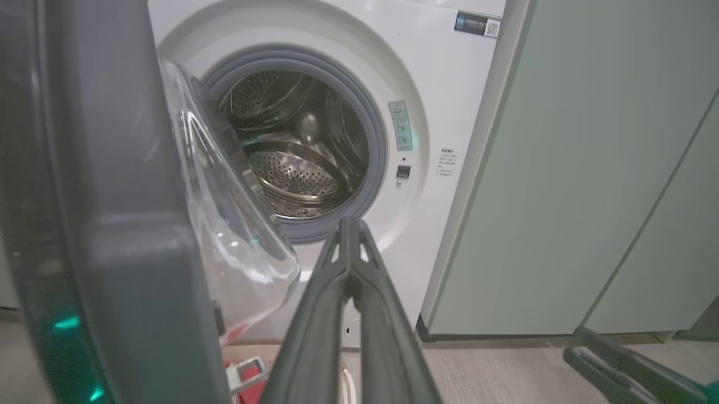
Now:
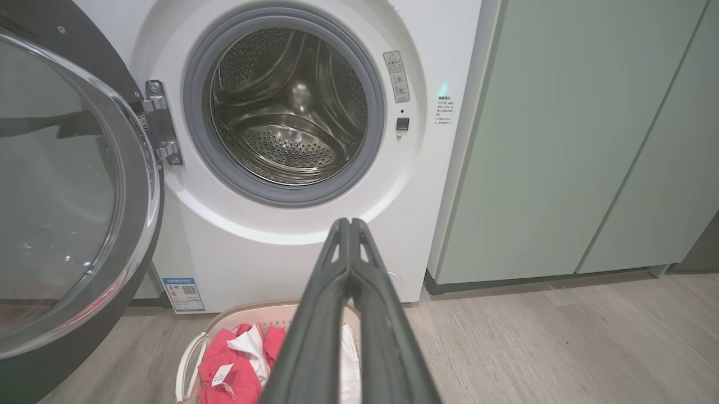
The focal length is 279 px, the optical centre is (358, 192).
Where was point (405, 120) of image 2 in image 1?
[406, 168]
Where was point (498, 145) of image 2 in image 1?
[501, 199]
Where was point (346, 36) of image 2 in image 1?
[353, 83]
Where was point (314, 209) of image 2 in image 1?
[308, 244]
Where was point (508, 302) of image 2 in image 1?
[503, 357]
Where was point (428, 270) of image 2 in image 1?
[421, 316]
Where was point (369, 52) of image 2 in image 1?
[374, 100]
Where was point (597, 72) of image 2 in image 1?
[609, 135]
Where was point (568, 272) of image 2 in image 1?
[568, 332]
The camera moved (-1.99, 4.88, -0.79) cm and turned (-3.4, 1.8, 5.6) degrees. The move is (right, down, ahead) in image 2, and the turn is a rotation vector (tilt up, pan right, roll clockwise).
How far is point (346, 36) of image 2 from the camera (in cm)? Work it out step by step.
Same point in image 1: (353, 83)
Lens distortion: small
With the camera's turn undone = (353, 83) rotated by (3.4, -1.8, -5.6) degrees = (332, 65)
Disparity in y = 65 - 36 = 29 px
Pixels from centre = 65 - 192 = -127 px
Depth = (focal length * move down - pixels from centre * move ahead) / disparity = (279 * 4.88 - (-127) * (-0.79)) / 29 = (1361.52 - 100.33) / 29 = 1261.19 / 29 = 43.5 cm
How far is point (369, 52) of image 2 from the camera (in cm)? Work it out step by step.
Same point in image 1: (374, 100)
Lens distortion: small
With the camera's turn undone = (374, 100) rotated by (3.4, -1.8, -5.6) degrees = (355, 81)
Disparity in y = 81 - 52 = 29 px
Pixels from centre = 81 - 192 = -111 px
Depth = (focal length * move down - pixels from centre * move ahead) / disparity = (279 * 4.88 - (-111) * (-0.79)) / 29 = (1361.52 - 87.69) / 29 = 1273.83 / 29 = 43.9 cm
